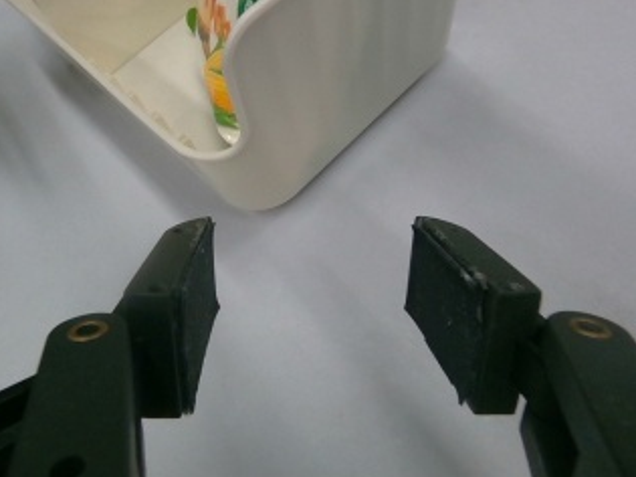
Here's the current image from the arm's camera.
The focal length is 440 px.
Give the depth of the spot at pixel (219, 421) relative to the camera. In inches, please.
6.0 inches.
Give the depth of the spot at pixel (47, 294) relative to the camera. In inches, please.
7.8 inches.
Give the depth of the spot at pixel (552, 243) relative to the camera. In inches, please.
6.3 inches.
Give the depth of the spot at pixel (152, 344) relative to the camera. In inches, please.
2.7 inches.
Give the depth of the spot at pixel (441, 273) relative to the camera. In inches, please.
3.5 inches.
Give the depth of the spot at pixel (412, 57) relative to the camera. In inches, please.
7.3 inches.
